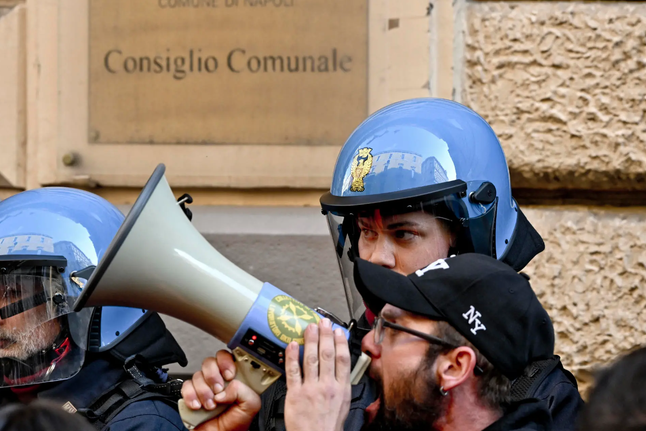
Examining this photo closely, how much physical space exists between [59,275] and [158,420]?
2.46 feet

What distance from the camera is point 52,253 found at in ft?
21.4

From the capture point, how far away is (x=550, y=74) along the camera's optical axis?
25.4 feet

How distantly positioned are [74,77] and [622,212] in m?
2.02

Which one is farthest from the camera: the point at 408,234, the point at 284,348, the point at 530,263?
the point at 530,263

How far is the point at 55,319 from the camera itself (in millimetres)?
6373

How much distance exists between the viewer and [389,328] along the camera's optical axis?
15.2ft

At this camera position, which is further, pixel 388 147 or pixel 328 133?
pixel 328 133

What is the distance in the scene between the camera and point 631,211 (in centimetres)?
784

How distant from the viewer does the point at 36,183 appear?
28.5 feet

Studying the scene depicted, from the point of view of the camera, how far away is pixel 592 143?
772 centimetres

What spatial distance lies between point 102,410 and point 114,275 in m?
0.98

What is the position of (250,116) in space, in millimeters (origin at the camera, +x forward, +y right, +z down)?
(8373, -250, -340)

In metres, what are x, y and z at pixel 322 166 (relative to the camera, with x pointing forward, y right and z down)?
(8.29, 0.00, -0.17)

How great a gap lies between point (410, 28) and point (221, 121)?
0.77m

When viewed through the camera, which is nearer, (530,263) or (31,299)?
(31,299)

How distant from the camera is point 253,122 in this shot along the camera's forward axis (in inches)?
329

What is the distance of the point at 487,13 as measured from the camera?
7890mm

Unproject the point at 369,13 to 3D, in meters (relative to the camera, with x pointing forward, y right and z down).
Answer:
(8.22, 0.16, -0.68)

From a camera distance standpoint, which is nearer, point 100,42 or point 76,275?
point 76,275

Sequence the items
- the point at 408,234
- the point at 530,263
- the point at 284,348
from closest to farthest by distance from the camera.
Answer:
the point at 284,348
the point at 408,234
the point at 530,263

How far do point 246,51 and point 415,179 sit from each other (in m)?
2.62

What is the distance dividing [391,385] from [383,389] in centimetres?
4
